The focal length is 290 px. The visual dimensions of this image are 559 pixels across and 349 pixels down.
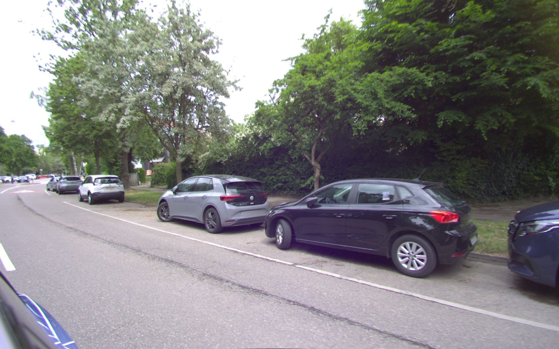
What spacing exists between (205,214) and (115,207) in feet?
31.6

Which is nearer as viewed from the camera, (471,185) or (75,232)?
(75,232)

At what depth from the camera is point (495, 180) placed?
33.4ft

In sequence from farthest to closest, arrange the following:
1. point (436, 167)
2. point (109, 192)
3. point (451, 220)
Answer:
point (109, 192) > point (436, 167) > point (451, 220)

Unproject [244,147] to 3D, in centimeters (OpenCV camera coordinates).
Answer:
(-155, -129, 1490)

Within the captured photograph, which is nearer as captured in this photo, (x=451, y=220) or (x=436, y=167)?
(x=451, y=220)

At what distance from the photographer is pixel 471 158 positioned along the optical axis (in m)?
10.3

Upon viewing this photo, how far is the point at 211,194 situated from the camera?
7821 millimetres

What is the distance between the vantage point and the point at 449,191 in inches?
390

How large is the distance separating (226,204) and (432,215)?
4811 millimetres

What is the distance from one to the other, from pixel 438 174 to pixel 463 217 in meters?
6.80

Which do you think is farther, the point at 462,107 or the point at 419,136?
the point at 462,107

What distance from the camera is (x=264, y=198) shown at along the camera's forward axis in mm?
8304

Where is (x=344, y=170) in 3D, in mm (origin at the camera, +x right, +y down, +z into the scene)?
(3002, -133, 12548)

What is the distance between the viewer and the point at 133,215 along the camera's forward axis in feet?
38.4

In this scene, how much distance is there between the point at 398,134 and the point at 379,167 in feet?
7.05

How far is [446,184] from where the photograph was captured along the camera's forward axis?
10.2 meters

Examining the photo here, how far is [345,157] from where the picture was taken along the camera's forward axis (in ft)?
41.7

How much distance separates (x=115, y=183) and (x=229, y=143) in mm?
6866

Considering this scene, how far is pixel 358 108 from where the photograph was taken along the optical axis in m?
8.73

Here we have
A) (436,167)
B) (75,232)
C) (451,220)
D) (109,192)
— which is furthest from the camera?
(109,192)

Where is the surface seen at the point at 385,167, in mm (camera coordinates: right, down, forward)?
(4332, -216, 11418)

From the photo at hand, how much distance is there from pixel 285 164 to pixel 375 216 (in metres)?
10.3
